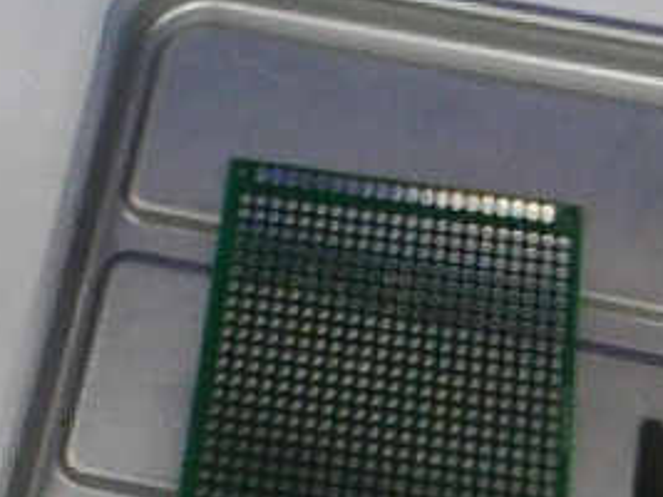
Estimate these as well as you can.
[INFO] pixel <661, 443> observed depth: 11.1 cm
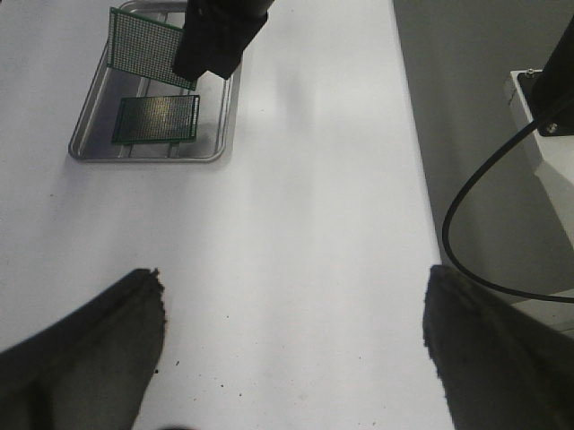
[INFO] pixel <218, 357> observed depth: 31.7 cm
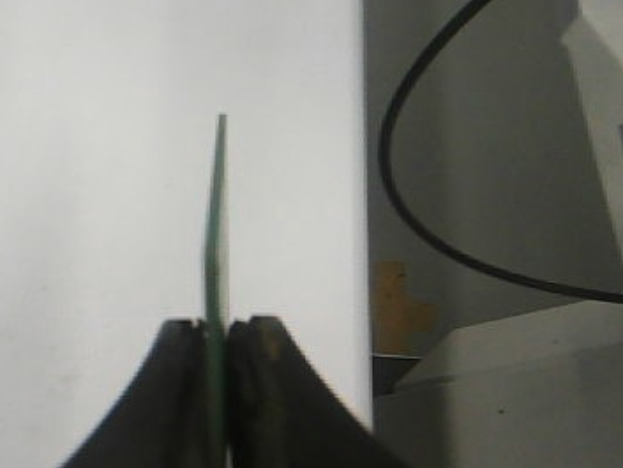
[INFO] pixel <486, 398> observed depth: 74.8 cm
